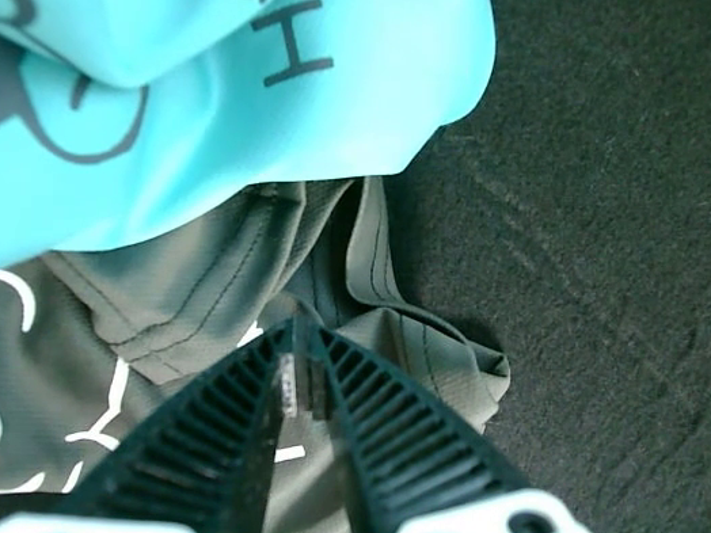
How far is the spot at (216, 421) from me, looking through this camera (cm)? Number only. 9.9
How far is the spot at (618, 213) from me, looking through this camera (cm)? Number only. 23.5
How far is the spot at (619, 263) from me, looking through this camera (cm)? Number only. 24.3
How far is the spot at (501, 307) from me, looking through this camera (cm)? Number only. 24.1
